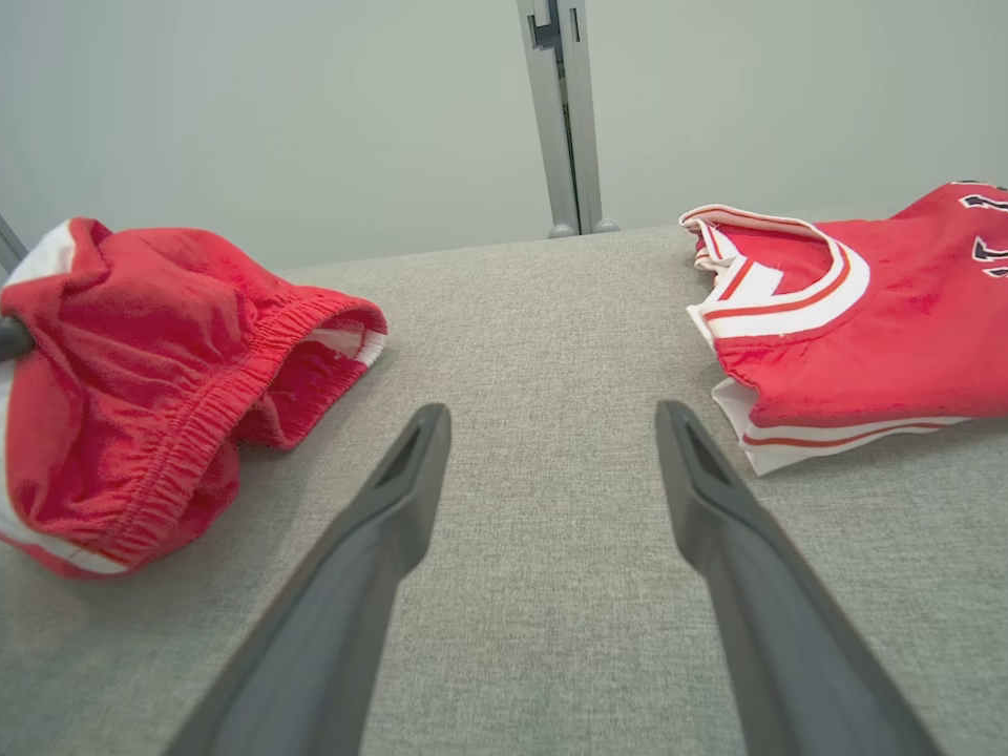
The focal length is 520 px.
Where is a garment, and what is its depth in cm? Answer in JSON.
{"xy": [195, 358], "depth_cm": 19.5}
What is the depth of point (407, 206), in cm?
79.7
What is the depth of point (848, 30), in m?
0.595
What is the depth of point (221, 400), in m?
0.190
